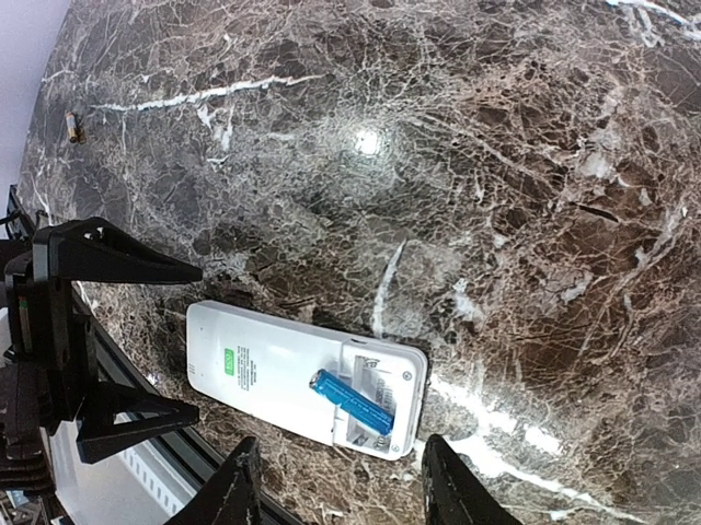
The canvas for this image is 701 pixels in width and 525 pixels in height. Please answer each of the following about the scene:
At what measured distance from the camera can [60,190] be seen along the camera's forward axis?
13.26 inches

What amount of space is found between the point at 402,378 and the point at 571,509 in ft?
0.355

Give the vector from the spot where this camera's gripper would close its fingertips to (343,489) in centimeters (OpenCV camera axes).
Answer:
(0.1, 7.3, 8.8)

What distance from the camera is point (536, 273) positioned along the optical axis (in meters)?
0.136

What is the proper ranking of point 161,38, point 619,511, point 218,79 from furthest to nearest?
point 161,38 > point 218,79 > point 619,511

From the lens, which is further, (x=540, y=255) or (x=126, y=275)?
(x=126, y=275)

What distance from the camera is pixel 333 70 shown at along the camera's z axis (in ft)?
0.571

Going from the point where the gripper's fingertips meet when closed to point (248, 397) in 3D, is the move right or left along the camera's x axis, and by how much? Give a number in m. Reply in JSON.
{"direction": "left", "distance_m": 0.049}

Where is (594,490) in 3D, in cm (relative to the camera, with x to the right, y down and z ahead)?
(11.5, 10.3, 12.2)

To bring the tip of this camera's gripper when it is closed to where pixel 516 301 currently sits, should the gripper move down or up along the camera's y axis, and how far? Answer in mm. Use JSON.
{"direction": "up", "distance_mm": 37}

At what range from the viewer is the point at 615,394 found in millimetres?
120

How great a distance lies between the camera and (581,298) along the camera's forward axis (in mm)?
128

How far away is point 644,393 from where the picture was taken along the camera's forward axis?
11.4cm

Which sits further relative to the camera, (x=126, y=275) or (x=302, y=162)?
(x=302, y=162)

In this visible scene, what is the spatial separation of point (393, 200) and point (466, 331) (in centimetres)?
6.5

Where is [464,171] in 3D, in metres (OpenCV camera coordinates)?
(0.052, -0.039, 0.148)

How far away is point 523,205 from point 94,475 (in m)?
0.511

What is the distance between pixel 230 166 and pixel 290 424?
14.6 cm

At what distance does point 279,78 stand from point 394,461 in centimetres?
21.1

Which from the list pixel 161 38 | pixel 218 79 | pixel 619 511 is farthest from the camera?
pixel 161 38

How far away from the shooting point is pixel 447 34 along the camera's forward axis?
14.6cm

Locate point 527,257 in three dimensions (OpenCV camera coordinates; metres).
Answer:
(0.075, -0.002, 0.138)

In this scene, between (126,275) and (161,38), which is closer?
(126,275)

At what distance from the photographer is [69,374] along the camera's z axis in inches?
6.85

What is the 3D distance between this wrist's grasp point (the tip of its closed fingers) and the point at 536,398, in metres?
0.093

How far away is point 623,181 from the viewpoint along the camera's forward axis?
117 mm

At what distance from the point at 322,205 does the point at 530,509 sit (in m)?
0.180
